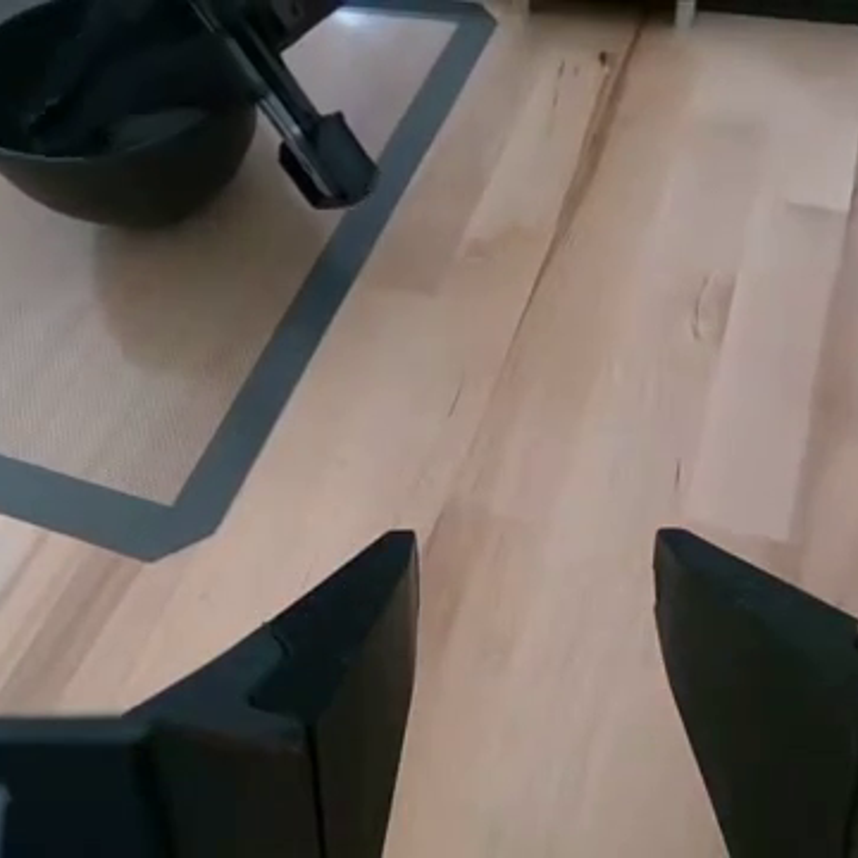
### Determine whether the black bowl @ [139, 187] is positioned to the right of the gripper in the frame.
no

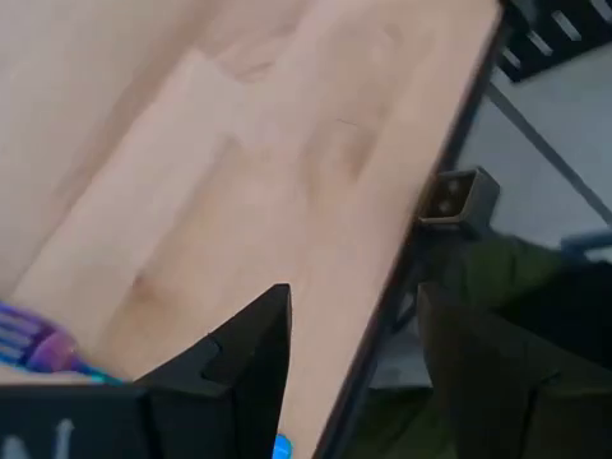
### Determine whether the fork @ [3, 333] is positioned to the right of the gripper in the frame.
no

